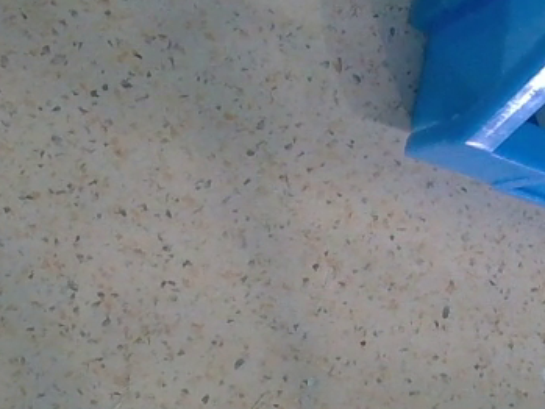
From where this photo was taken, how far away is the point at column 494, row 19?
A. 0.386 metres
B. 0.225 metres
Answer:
B. 0.225 metres
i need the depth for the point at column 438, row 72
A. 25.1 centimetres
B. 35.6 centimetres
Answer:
A. 25.1 centimetres
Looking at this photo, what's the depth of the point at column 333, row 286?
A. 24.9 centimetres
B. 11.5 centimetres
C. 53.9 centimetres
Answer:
A. 24.9 centimetres
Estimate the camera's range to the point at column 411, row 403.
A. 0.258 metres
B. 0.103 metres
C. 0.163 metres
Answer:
A. 0.258 metres
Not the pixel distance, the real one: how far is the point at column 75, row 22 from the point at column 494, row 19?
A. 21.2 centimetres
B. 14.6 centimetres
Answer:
B. 14.6 centimetres
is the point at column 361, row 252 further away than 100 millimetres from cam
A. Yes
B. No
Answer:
A. Yes
